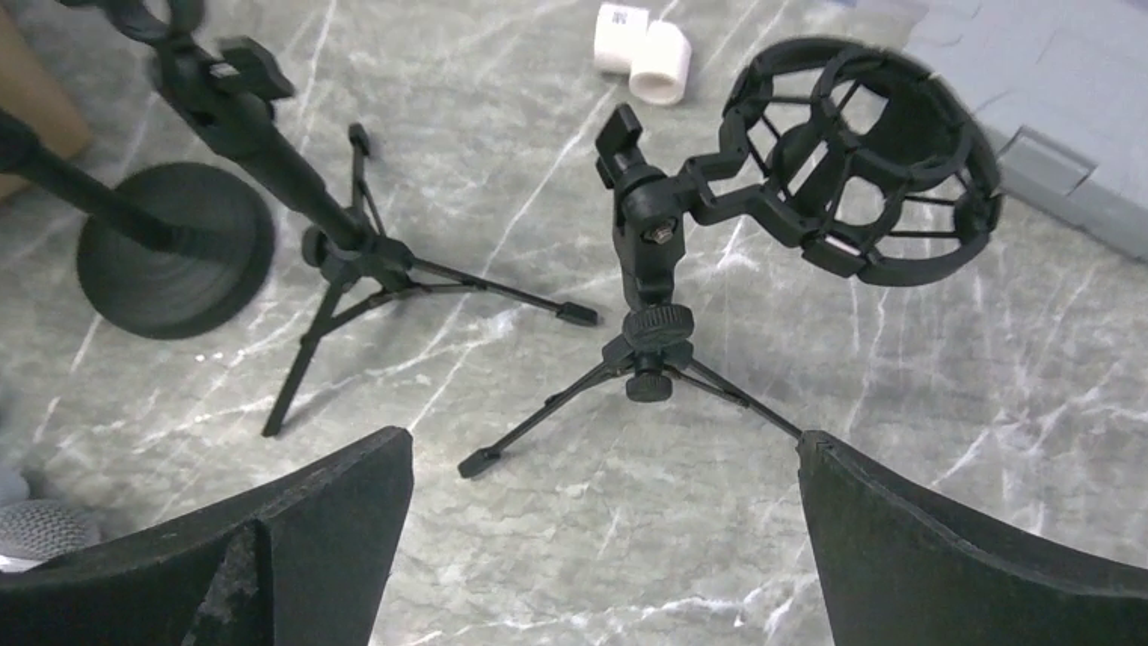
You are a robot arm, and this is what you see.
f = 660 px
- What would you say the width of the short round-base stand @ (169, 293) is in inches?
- about 4.4 in
